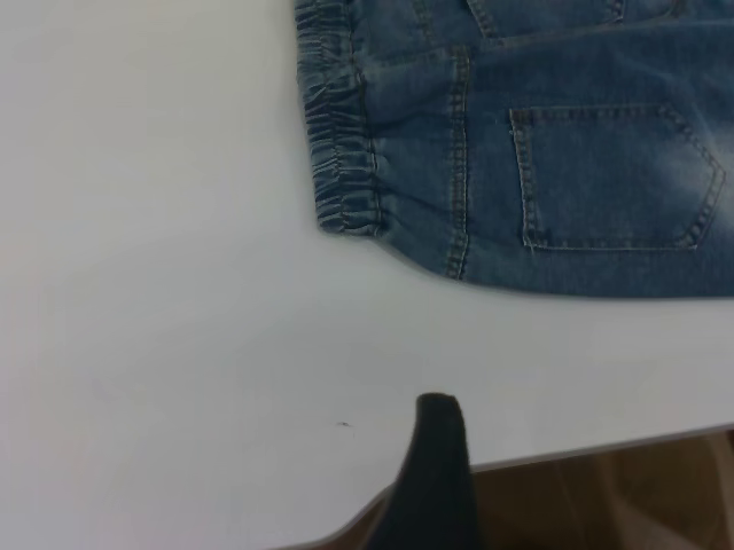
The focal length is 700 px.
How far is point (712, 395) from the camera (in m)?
0.40
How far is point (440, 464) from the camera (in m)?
0.10
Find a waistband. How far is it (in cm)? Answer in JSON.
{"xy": [329, 77], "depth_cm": 48.1}
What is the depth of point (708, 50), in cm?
49.7
